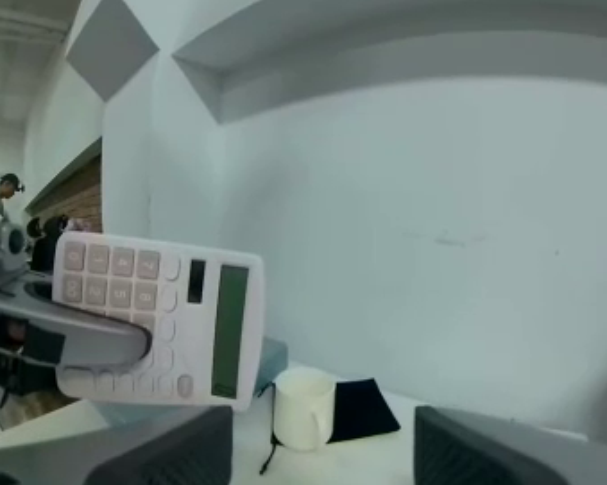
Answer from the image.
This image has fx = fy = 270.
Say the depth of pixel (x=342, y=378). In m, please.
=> 0.534 m
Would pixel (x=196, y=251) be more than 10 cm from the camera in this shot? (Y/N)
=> Y
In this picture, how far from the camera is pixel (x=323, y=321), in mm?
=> 562 mm
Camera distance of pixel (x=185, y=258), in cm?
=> 16.9 cm
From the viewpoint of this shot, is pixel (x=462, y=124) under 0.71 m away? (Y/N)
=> Y
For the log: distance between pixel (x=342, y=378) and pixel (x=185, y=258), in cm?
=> 49.1 cm
